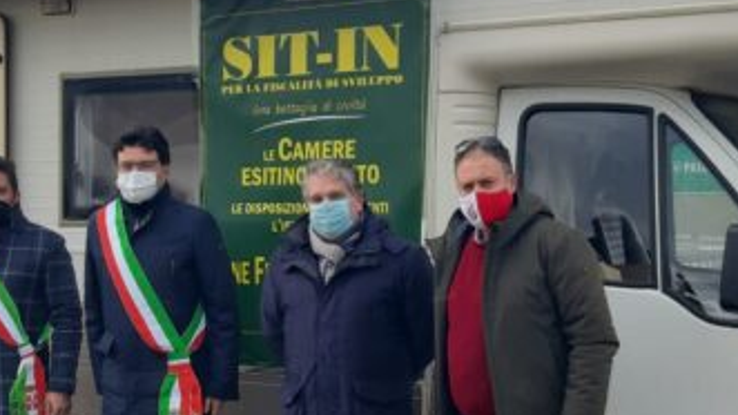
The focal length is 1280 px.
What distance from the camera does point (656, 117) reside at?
4936 millimetres

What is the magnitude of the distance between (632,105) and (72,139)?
258cm

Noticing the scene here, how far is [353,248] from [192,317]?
802mm

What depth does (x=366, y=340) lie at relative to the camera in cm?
453

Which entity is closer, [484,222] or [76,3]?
[484,222]

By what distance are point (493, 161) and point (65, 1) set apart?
8.57 feet

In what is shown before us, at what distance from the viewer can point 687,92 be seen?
4.98 meters

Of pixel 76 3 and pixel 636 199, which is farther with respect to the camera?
pixel 76 3

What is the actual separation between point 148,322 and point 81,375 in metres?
1.14

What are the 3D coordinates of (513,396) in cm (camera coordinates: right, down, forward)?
(46, 59, 405)

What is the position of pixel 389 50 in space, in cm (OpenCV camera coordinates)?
(8, -63, 523)

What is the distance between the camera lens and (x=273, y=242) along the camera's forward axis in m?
5.47

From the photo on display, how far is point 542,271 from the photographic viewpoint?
160 inches

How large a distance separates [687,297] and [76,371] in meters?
2.59

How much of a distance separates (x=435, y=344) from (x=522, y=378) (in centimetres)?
53

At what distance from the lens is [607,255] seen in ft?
16.2

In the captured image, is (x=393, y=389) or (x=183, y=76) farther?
(x=183, y=76)

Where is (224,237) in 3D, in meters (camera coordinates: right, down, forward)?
(-0.63, 0.13, 5.58)

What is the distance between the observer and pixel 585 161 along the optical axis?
16.5ft

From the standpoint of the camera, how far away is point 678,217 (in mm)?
4843

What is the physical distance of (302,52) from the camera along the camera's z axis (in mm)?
5424
